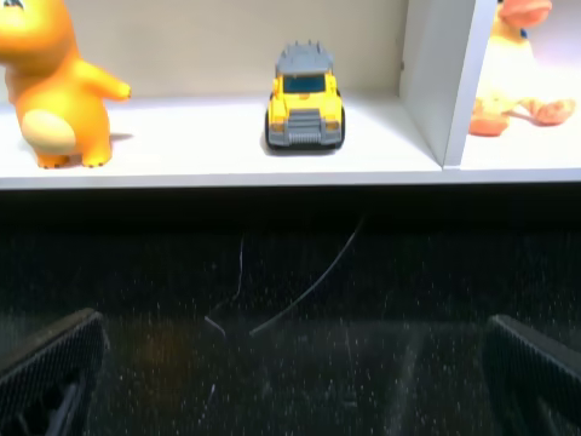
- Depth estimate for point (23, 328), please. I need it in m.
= 0.294
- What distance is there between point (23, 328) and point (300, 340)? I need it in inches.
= 8.5
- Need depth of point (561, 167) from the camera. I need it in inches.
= 12.0
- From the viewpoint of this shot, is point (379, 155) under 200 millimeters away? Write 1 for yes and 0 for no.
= 0
